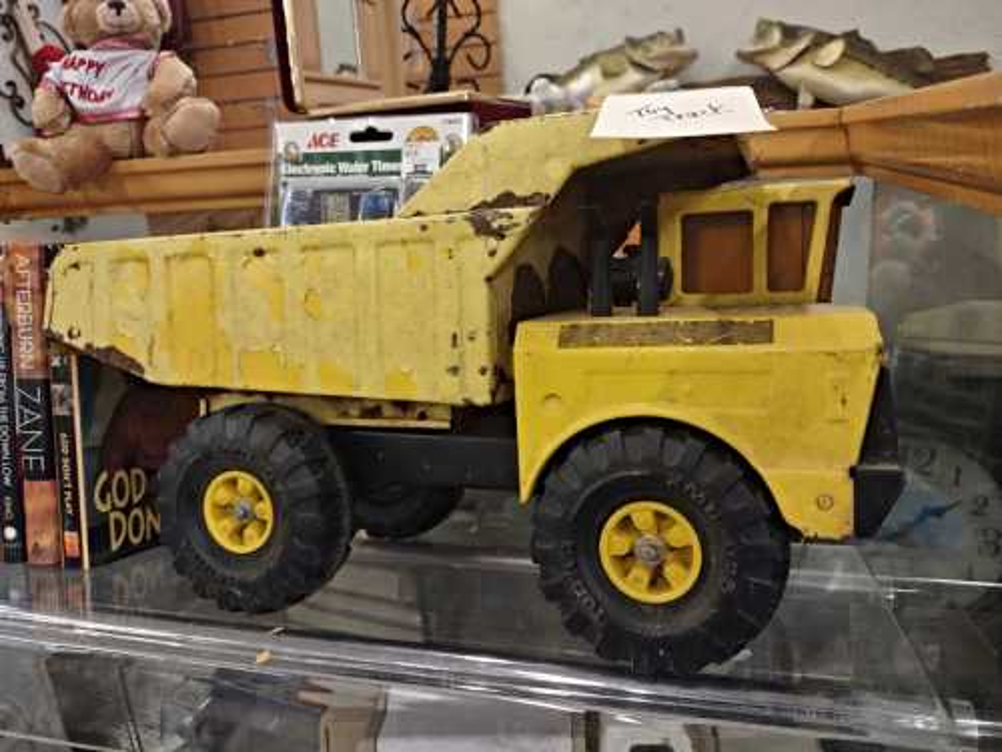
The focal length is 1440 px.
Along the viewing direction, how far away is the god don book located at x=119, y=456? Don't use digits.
ninety-five centimetres
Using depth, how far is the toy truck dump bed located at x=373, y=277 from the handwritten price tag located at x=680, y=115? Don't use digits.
nineteen centimetres
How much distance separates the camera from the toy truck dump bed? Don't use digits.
seventy-eight centimetres
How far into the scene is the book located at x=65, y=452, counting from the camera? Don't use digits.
ninety-three centimetres
